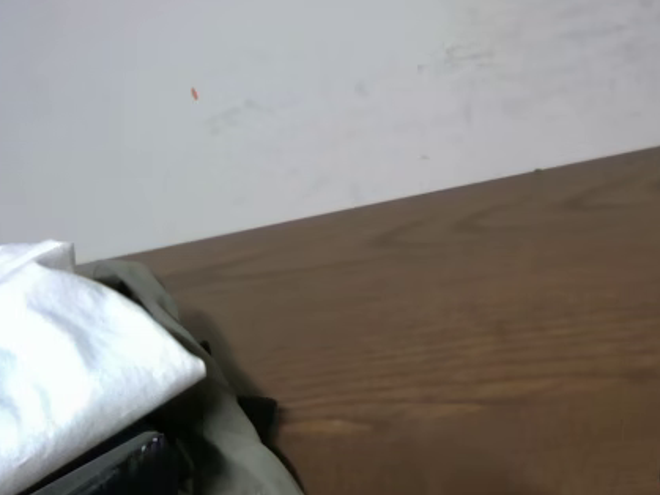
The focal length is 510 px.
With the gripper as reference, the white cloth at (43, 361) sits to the left.
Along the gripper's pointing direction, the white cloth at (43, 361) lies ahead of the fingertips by 9.8 cm.
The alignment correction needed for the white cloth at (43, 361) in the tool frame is 14.8 cm left and 5.0 cm down.
